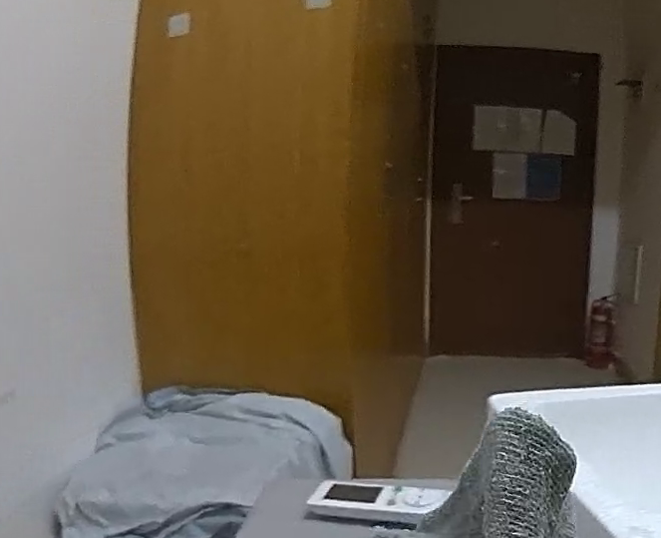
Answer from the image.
The camera sees the spot at pixel [660, 270] at a depth of 2.70 metres.
Looking through the camera, the spot at pixel [392, 512] is about 0.50 metres away.
The distance between the lens and the spot at pixel [89, 172] is 1.39 metres.
Comparing the spot at pixel [436, 330] with the spot at pixel [39, 248], the object at greater depth is the spot at pixel [436, 330].
The spot at pixel [485, 276] is more remote from the camera than the spot at pixel [22, 422] by 2.78 metres.
The vector from the spot at pixel [39, 248] to the spot at pixel [436, 330] has a length of 3.13 metres.
The segment joining the spot at pixel [22, 422] and the spot at pixel [392, 512] has a length of 0.93 metres.
